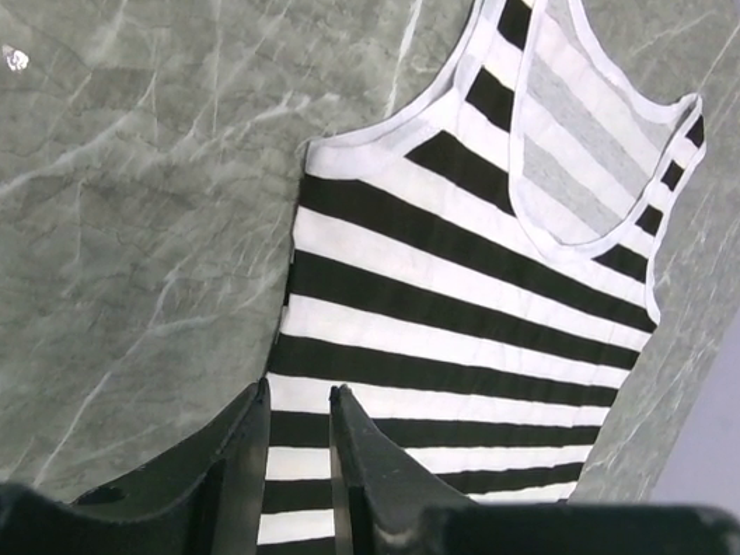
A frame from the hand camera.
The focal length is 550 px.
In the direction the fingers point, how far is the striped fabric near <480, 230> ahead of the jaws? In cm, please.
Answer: 16.7 cm
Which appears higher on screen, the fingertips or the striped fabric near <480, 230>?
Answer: the striped fabric near <480, 230>
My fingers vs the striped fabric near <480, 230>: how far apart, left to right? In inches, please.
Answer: 3.8 in right
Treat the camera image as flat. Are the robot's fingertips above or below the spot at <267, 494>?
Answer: above
